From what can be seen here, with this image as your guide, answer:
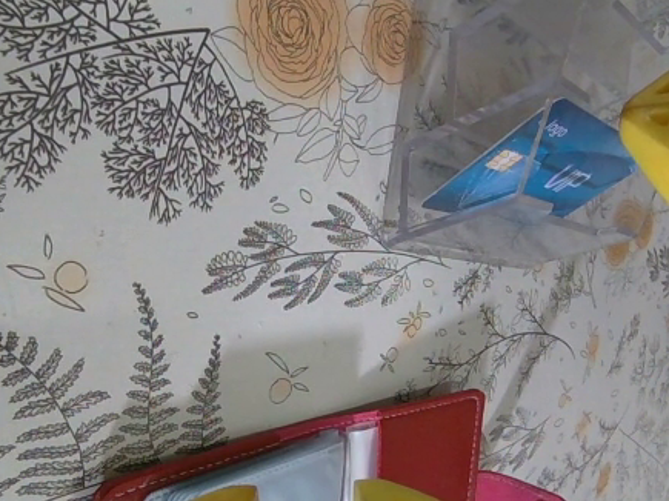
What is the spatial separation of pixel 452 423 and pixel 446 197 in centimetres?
9.0

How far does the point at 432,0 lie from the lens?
20.9 cm

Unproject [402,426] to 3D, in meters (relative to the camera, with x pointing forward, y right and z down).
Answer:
(0.209, 0.024, 0.062)

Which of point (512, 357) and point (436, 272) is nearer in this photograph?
point (436, 272)

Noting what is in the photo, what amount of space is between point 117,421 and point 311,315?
6.6cm

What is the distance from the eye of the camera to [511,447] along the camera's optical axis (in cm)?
29.0

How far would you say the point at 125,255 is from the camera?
0.137 m

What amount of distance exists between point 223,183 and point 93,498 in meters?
0.084

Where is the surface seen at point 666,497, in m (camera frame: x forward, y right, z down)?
(0.508, 0.281, 0.209)

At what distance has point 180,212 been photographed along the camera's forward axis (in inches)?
5.78

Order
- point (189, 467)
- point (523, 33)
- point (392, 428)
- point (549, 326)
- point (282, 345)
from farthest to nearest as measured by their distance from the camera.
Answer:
1. point (549, 326)
2. point (523, 33)
3. point (392, 428)
4. point (282, 345)
5. point (189, 467)

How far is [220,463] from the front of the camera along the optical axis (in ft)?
0.517

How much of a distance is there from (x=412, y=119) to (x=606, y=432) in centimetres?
28.0

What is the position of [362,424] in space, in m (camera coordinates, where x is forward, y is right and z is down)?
(0.197, 0.009, 0.058)

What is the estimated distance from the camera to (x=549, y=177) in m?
0.199

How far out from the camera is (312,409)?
0.188 meters

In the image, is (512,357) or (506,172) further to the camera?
(512,357)

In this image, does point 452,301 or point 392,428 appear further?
point 452,301

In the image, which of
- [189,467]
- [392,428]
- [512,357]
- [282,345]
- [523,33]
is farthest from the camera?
[512,357]

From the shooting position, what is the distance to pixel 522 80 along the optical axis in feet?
0.835

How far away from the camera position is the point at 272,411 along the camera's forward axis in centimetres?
17.6

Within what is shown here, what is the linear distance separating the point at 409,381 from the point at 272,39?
13.0 cm
